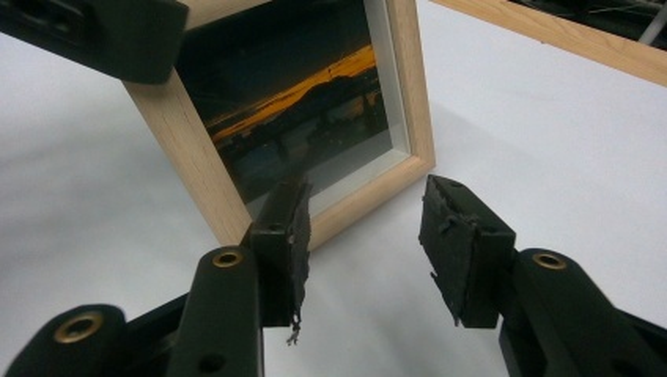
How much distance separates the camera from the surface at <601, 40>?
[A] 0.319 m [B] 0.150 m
[A]
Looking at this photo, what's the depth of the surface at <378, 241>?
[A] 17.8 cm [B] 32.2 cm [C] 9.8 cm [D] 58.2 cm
[A]
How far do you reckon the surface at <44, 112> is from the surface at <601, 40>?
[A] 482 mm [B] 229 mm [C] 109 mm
[A]
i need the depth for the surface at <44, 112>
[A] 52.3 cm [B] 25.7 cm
[B]
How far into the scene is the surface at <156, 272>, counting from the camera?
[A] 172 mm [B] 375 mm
[A]
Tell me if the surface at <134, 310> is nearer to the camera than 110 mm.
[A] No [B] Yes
[A]
